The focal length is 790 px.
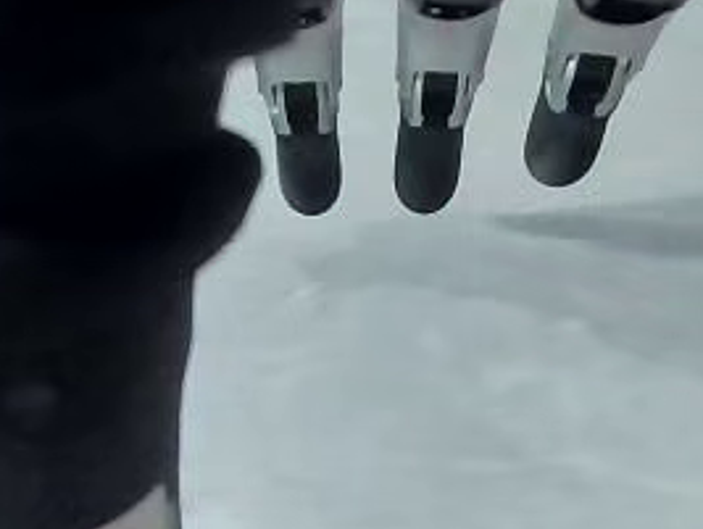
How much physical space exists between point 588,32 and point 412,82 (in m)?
0.041

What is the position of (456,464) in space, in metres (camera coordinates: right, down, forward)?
(0.028, 0.053, 0.208)

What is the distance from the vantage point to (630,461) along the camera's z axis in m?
0.211

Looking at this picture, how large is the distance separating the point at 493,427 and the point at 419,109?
85 mm

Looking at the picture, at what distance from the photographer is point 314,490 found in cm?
20.5

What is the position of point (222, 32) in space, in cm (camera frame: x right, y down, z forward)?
(-0.9, -1.5, 5.6)

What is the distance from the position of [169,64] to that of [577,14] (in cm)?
13.3

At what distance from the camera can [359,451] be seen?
21.0 centimetres

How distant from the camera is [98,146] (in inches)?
1.89

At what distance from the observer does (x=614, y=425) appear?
0.702 feet

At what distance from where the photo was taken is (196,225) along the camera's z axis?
6.3 centimetres

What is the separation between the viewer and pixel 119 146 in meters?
0.049

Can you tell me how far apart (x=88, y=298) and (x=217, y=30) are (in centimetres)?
2.0

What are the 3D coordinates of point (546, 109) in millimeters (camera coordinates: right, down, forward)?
(45, -36, 198)

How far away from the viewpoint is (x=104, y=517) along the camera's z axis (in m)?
0.070

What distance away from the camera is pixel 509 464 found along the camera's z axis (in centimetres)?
20.9
